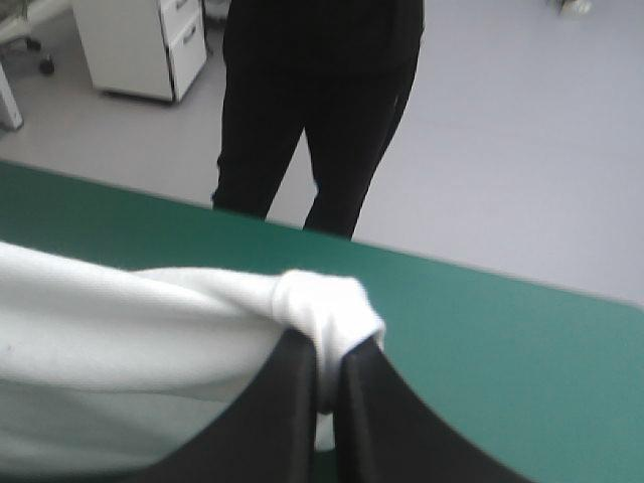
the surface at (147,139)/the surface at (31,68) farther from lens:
The surface at (31,68).
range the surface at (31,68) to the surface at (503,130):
2.3 m.
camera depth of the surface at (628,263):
1.7 m.
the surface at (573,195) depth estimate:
2.0 m.
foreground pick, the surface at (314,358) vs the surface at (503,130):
The surface at (314,358).
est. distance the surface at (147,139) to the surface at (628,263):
1.9 m.
